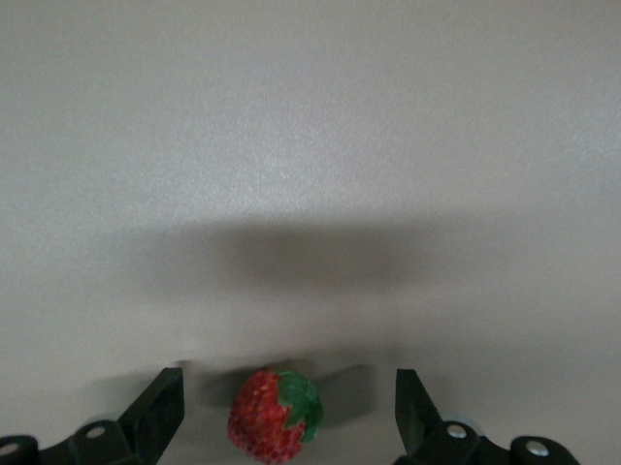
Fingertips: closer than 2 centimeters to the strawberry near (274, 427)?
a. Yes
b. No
b
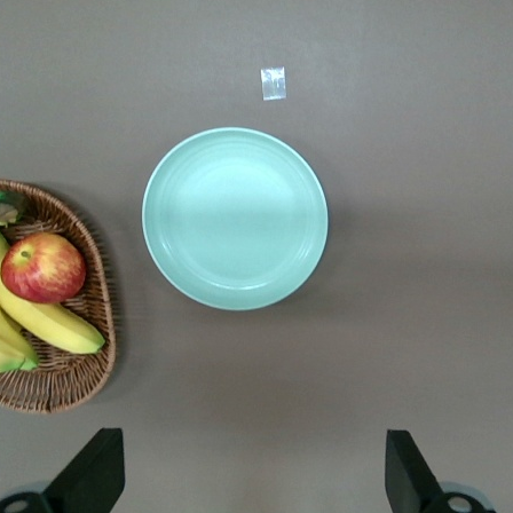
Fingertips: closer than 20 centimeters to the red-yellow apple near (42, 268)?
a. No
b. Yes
a
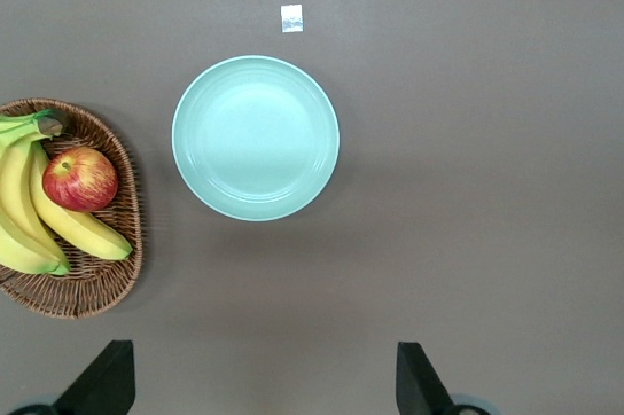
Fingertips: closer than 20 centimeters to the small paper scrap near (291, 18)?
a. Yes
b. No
b
